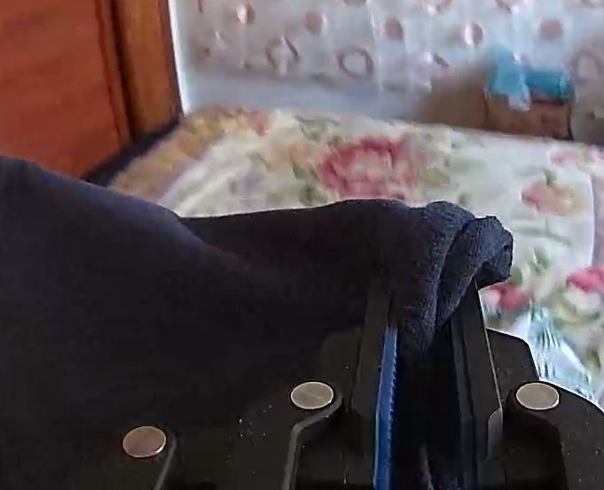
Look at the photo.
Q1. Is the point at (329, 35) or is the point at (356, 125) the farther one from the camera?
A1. The point at (329, 35).

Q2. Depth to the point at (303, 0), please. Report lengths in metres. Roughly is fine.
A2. 2.0 m.

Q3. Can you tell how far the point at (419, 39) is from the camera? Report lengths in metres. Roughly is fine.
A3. 1.9 m.

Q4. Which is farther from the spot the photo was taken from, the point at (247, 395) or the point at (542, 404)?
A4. The point at (247, 395).

